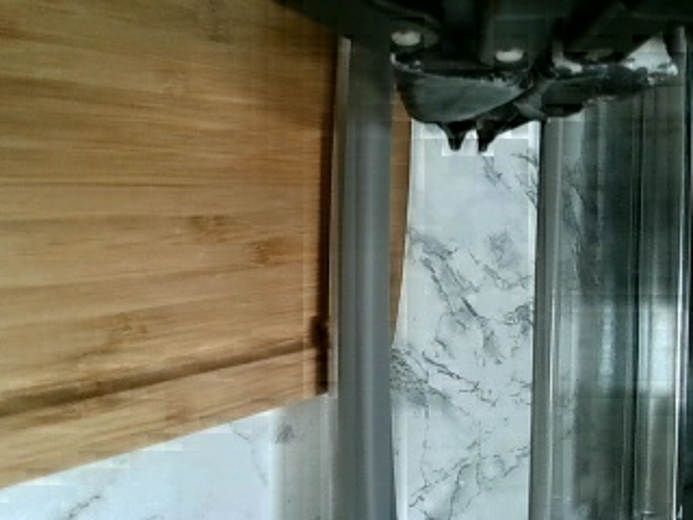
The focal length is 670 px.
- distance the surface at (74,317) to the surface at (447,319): 16 cm
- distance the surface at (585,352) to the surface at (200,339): 22 cm
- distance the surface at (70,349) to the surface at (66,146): 4 cm
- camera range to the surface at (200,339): 17 cm
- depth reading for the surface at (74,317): 15 cm
